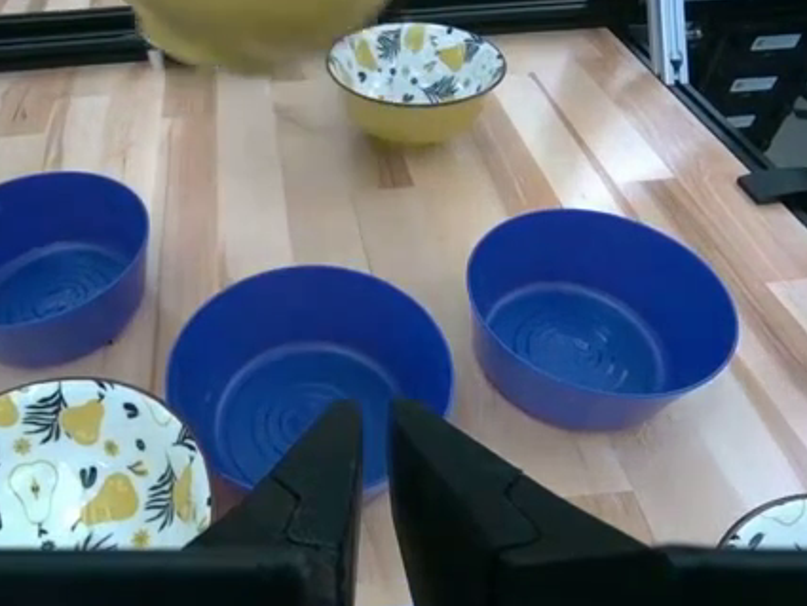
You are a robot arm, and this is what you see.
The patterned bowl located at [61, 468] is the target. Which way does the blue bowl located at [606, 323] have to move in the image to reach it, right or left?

left

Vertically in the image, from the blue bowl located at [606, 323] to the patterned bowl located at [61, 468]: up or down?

down

